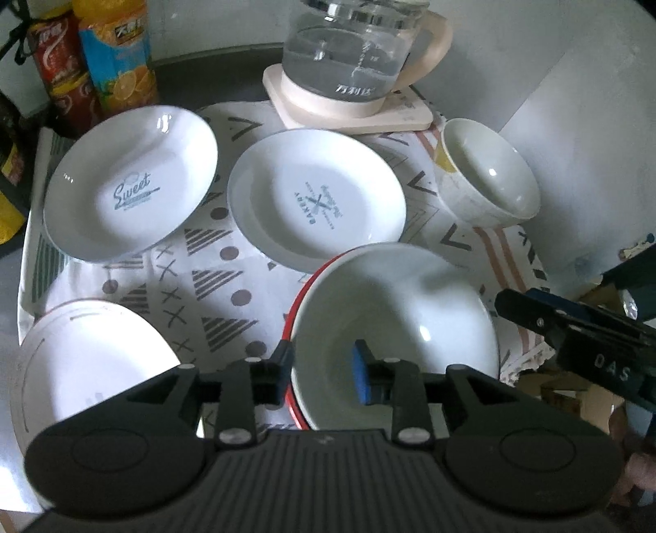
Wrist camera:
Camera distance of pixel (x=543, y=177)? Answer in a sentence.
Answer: The camera's distance to pixel (x=543, y=177) comes out to 75.9 centimeters.
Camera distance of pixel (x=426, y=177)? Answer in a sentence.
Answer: The camera's distance to pixel (x=426, y=177) comes out to 36.9 centimeters.
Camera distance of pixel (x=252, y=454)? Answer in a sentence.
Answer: The camera's distance to pixel (x=252, y=454) comes out to 5.2 centimeters.
